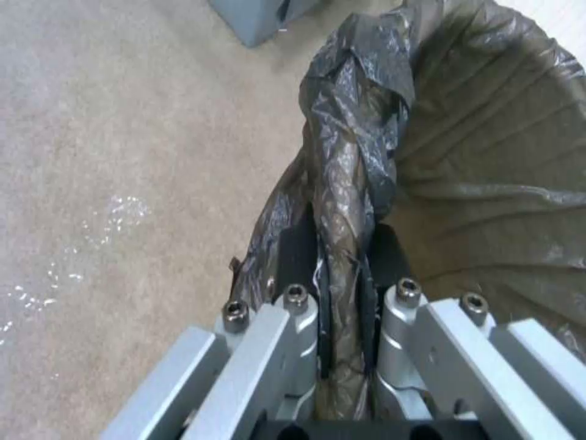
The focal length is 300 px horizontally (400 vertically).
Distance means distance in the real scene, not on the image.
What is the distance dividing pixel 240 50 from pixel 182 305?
400mm

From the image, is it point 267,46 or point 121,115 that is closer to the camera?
point 121,115

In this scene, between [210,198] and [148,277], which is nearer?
[148,277]

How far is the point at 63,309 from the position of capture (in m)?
0.336

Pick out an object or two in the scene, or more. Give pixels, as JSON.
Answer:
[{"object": "trash can", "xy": [489, 165]}]

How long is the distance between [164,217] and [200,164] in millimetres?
92

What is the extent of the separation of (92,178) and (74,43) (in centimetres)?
18.0

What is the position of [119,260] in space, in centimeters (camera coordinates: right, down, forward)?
(-22.0, 3.5, 37.8)

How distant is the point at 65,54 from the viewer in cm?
43.9

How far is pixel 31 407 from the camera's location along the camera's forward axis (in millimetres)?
299

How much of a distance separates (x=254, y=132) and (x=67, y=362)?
372 millimetres

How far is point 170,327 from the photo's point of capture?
37.7cm

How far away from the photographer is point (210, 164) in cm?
48.4

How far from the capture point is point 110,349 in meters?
0.342

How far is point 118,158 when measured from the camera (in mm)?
422

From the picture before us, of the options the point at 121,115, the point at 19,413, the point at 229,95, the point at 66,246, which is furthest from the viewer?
the point at 229,95

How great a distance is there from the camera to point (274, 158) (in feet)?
1.808

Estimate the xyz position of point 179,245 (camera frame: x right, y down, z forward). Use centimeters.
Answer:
(-15.9, 2.3, 41.7)
